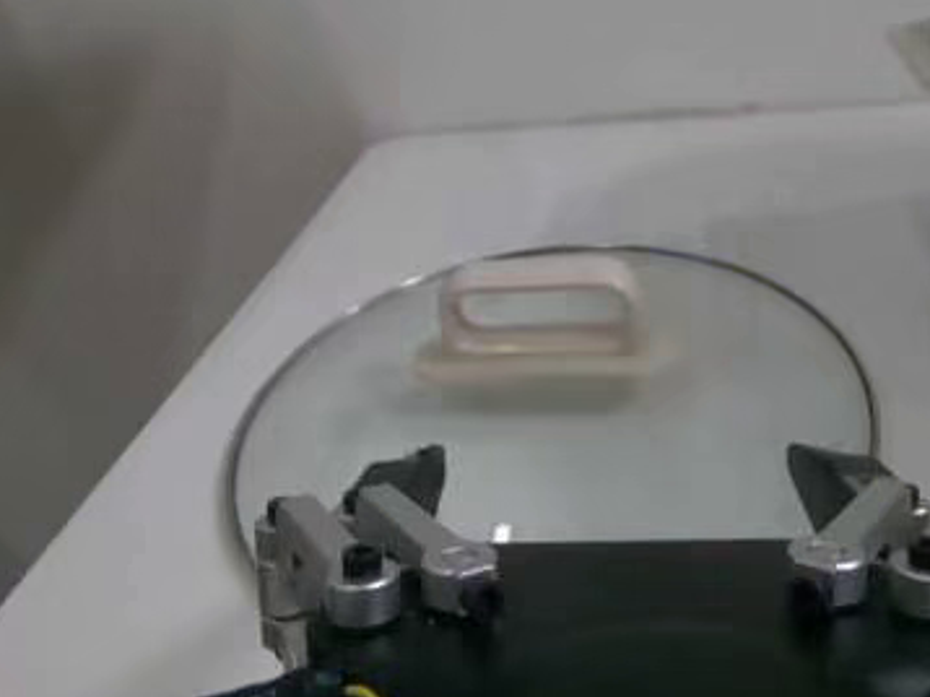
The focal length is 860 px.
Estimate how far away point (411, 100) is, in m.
0.729
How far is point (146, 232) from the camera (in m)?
0.803
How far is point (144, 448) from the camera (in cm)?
39.6
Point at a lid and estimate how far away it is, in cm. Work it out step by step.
Location: (614, 375)
Opposite edges: (256, 401), (869, 389)
Size in the image = √((869 - 256)² + (401 - 389)²) = 613 px
Physical size ≈ 28.8 cm
Distance from the camera = focal length × physical size / size in the image = 860 × 28.8 / 613 = 40.4 cm
